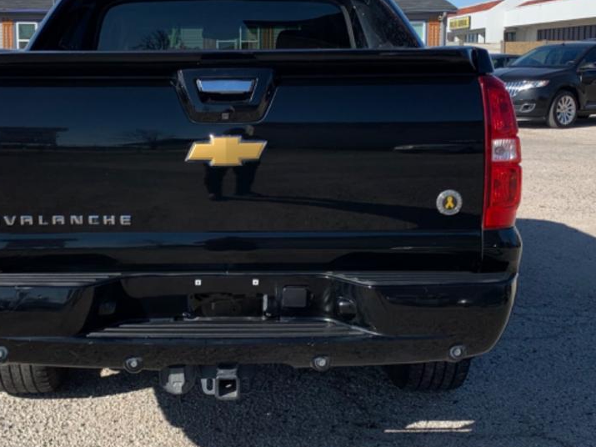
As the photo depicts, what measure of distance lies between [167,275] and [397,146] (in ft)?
2.97

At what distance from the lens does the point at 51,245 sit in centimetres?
278

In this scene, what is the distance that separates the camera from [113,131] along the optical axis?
8.98ft

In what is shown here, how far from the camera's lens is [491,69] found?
300 cm

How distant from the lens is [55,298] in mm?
2745

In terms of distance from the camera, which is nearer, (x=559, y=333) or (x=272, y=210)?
(x=272, y=210)

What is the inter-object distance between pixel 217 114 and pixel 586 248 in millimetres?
4835

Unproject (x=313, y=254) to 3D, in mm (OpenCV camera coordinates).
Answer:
(52, 104, 2890)

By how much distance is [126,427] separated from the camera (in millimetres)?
3647

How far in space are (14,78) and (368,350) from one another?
5.01 feet

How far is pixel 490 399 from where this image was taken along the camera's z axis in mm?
4019

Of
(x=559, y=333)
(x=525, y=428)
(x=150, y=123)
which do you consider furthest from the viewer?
(x=559, y=333)

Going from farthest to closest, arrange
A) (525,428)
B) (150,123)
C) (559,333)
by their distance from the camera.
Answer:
(559,333) → (525,428) → (150,123)

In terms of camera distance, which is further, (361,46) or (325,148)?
(361,46)

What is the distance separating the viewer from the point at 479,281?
9.56ft

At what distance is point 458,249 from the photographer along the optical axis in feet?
9.64

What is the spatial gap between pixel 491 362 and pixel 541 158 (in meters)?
8.00

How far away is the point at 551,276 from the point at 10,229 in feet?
14.1

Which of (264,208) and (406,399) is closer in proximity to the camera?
(264,208)

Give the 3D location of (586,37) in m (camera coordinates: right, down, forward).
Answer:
(19.80, -12.91, 57.44)

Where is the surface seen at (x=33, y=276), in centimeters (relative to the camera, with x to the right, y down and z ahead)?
(-90, 18, 277)

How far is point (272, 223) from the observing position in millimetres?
2852

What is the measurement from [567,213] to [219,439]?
553cm
